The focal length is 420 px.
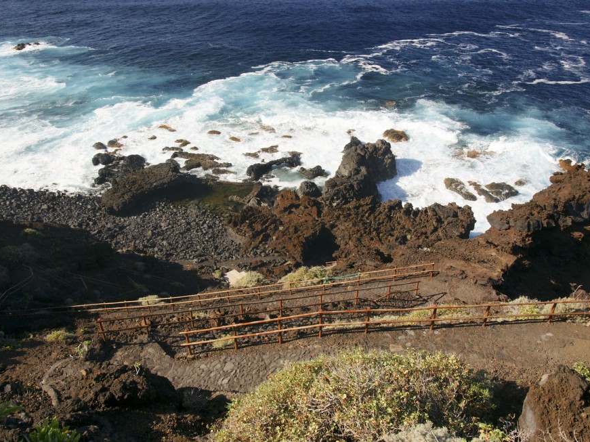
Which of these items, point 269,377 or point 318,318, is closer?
point 269,377

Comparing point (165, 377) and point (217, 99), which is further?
point (217, 99)

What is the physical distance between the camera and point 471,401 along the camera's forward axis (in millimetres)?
7633

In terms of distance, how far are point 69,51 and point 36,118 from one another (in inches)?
789

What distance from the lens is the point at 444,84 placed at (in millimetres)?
40562

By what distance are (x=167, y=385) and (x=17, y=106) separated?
38027 mm

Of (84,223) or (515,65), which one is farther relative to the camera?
(515,65)

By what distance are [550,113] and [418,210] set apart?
20.4m

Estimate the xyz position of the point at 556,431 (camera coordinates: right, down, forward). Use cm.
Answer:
(417, 336, 683)

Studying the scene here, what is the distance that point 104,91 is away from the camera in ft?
133

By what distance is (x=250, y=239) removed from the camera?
2305 cm

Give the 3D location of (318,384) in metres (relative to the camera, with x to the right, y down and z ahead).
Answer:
(0.40, 2.87, 7.41)

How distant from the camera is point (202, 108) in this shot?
3706 cm

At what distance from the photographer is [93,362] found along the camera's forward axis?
33.2ft

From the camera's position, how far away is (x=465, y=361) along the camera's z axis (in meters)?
10.3

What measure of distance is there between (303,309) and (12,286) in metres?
10.8

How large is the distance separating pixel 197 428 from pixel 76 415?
7.45ft

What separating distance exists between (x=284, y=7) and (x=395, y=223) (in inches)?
2243

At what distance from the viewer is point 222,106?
37.5 metres

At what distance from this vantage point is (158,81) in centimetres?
4226

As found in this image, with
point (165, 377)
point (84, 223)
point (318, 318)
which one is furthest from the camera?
point (84, 223)

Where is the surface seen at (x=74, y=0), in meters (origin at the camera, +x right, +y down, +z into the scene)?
(-38.94, -38.92, 73.29)

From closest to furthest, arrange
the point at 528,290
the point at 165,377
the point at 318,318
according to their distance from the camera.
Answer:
the point at 165,377 < the point at 318,318 < the point at 528,290
